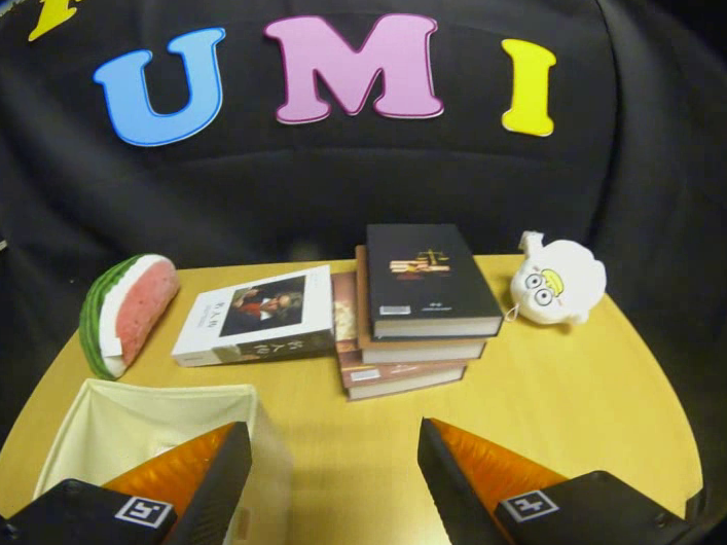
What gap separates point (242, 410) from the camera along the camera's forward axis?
9.82 inches

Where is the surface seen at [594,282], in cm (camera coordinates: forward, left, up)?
(48.5, -40.1, -1.0)

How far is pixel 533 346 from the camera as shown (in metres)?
0.478

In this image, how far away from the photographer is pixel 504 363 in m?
0.453

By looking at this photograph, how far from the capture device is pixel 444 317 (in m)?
0.386

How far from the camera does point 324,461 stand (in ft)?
1.099

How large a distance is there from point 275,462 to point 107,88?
912 millimetres

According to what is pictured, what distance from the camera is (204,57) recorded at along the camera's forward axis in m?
0.515

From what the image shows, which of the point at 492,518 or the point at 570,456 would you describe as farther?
the point at 570,456

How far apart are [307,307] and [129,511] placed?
0.433m

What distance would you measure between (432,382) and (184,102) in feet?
2.565

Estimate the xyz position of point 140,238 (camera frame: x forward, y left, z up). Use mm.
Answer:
(735, 572, 115)

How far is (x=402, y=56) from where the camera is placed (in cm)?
56.6

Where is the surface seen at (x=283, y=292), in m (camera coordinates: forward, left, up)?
(0.533, 0.129, -0.036)

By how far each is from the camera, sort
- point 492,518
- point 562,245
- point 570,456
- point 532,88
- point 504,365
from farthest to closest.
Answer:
point 532,88 → point 562,245 → point 504,365 → point 570,456 → point 492,518

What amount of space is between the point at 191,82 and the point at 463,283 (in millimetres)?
705

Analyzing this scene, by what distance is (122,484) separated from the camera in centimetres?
6.8

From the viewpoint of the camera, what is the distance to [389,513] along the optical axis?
27.1cm

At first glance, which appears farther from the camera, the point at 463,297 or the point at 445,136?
the point at 445,136

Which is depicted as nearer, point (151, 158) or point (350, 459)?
point (350, 459)

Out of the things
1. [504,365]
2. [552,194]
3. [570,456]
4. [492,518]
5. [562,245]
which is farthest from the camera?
[552,194]

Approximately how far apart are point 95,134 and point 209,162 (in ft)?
1.119

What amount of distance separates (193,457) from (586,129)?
40.65 inches
